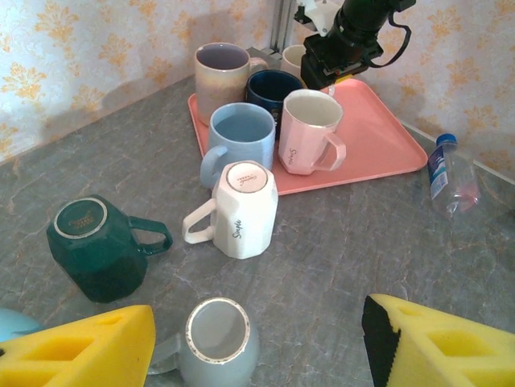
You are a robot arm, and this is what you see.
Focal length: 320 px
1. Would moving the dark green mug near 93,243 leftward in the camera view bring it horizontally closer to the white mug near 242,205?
no
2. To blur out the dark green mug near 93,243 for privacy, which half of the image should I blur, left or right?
left
